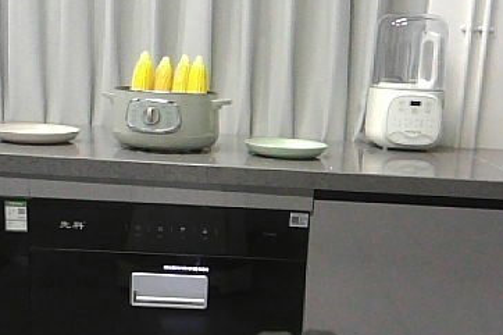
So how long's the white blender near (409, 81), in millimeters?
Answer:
Approx. 357 millimeters.
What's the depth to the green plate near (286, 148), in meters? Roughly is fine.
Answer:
Approx. 1.57 meters.
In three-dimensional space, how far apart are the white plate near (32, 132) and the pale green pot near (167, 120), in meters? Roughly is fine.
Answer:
Approx. 0.32 meters.
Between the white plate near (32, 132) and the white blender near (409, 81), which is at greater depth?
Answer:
The white blender.
